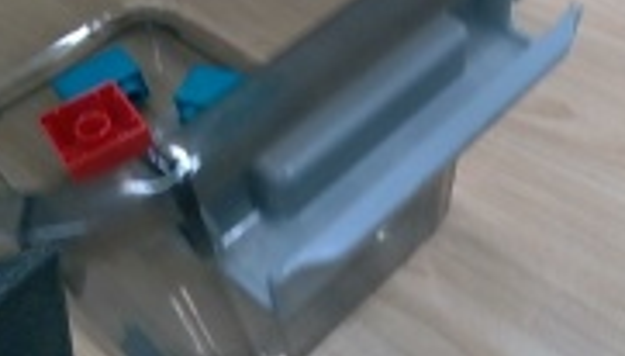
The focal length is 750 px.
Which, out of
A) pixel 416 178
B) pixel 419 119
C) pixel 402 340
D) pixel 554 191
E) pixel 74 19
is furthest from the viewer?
pixel 74 19

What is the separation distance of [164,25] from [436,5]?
225 millimetres

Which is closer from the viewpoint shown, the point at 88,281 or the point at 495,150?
the point at 88,281

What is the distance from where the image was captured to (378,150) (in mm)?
154

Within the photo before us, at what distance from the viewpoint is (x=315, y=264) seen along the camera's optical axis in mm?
126

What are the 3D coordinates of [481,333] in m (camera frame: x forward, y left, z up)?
(0.236, -0.055, -0.050)

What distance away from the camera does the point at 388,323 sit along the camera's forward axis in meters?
0.243

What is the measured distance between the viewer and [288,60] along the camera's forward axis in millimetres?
139

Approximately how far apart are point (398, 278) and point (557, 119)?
0.315 ft

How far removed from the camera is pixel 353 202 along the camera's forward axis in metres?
0.144

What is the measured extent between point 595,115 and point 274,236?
192 millimetres

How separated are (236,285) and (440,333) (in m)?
0.115

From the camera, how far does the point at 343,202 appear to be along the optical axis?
0.145 m

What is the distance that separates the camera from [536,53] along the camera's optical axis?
15.0 cm

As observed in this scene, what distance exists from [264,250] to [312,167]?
0.061 feet

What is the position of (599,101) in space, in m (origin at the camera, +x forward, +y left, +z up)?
(0.295, -0.116, 0.030)

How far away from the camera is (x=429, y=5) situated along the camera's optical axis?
0.152m

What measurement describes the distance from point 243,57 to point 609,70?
0.155m

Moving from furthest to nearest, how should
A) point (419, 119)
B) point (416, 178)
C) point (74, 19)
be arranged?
point (74, 19)
point (419, 119)
point (416, 178)

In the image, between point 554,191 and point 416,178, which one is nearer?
point 416,178

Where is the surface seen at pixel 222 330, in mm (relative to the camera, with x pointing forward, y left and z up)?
(181, 21, -37)

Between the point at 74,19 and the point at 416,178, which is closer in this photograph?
the point at 416,178

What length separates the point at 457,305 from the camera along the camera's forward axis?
24.4cm
